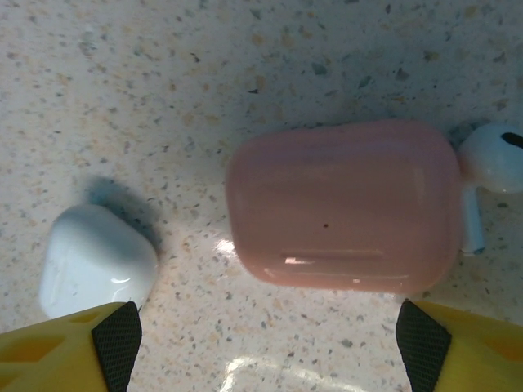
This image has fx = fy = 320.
Operator: Ignore everything else; how wide is the pink case at (343, 217)?
Robot: Approximately 5.8 centimeters
Operator: Where along the depth axis is the pink case at (343, 217), counting from the camera?
Robot: Approximately 7.7 centimeters
Operator: Give me the range from the camera to the white case at (97, 262).
Robot: Approximately 11.3 centimeters
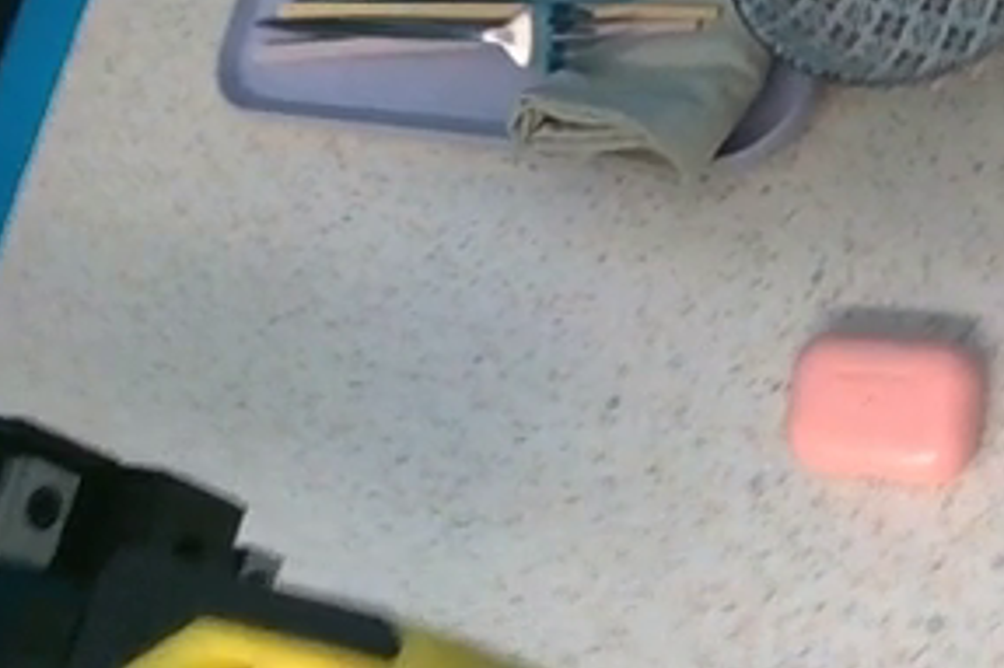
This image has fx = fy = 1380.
Operator: Where along the depth axis is the pink case at (886, 410), counting from the camera?
Robot: Approximately 41.3 centimeters
